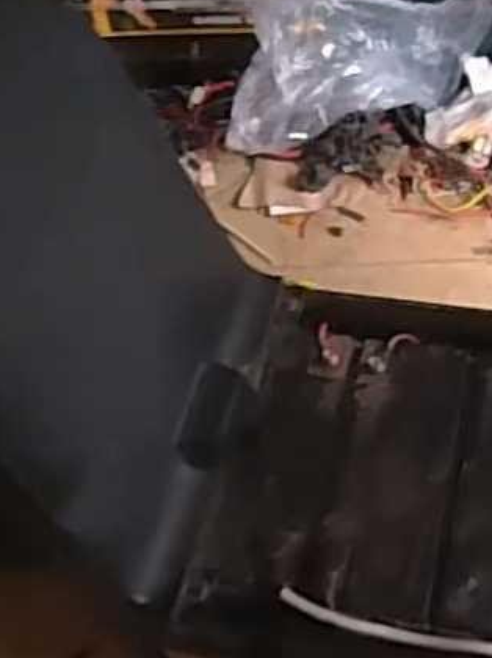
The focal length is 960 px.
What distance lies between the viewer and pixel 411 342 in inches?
25.13

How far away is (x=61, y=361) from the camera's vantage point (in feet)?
1.659

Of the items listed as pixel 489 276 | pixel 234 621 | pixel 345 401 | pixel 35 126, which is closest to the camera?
pixel 35 126

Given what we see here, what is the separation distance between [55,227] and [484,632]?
1.028ft

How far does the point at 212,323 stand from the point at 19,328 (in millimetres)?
169

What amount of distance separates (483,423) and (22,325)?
28.5 centimetres

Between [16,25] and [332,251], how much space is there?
2.183ft

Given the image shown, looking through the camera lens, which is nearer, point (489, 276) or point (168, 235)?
point (168, 235)

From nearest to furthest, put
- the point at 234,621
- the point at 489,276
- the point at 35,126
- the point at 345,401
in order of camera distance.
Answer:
the point at 35,126
the point at 234,621
the point at 345,401
the point at 489,276

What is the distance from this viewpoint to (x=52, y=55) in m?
0.477

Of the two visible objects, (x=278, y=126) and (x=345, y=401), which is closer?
(x=345, y=401)

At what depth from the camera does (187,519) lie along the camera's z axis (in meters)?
0.581

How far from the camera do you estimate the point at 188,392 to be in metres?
0.598

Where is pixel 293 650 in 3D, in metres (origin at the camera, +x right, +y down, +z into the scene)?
(0.028, 0.174, 0.554)

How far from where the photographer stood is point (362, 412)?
0.615 metres

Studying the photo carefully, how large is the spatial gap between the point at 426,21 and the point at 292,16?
0.525ft

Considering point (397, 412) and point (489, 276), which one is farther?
point (489, 276)

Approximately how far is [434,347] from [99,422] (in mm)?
228

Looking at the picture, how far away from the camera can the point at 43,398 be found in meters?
0.493

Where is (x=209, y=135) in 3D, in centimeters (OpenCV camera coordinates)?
(-4.5, -23.8, 117.1)

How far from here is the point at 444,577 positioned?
21.82 inches

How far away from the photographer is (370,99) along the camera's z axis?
1.079m

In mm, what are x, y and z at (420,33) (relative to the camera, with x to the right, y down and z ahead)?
(201, -342, 1068)
